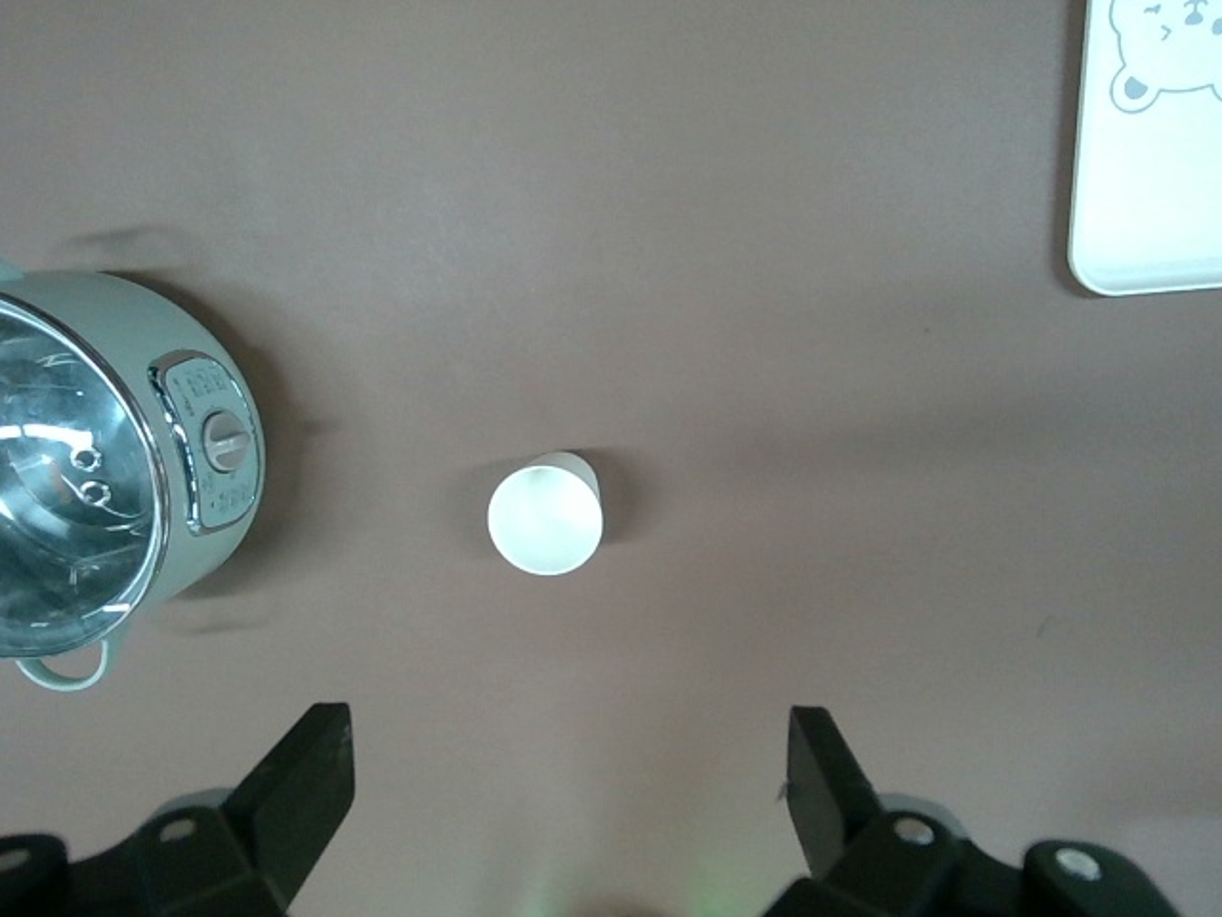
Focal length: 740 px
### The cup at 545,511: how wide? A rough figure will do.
Edge to edge, the cup at 545,511 spans 8 cm.

